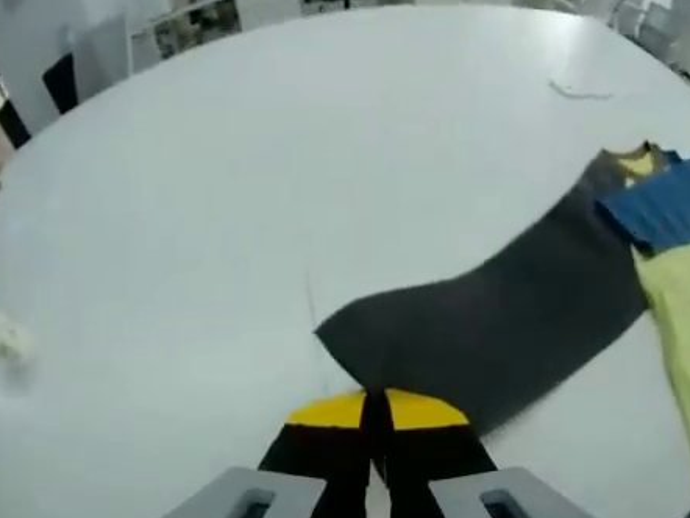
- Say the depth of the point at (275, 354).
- 246 mm
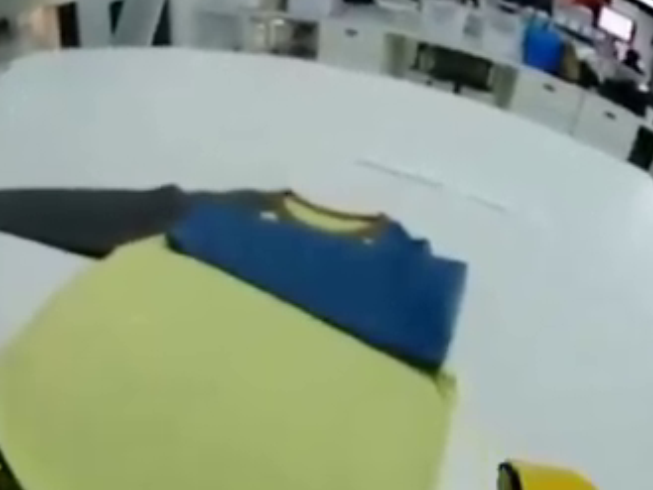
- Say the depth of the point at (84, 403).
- 255 mm
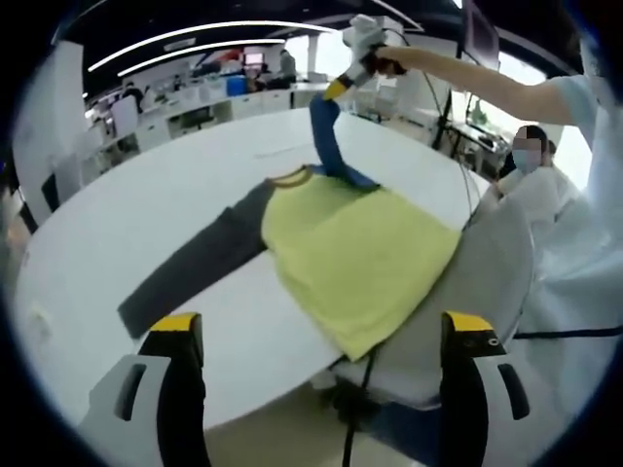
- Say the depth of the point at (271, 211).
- 425 mm
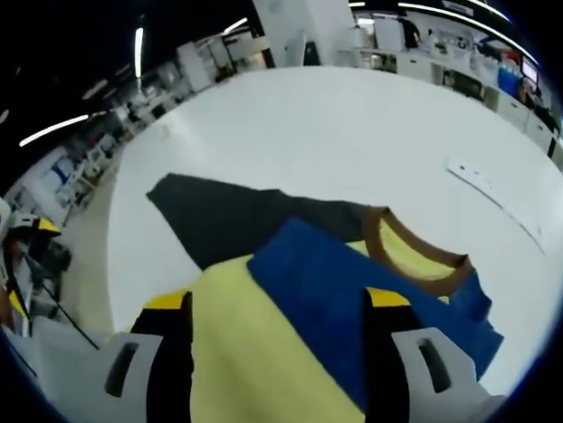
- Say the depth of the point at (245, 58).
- 4331 mm
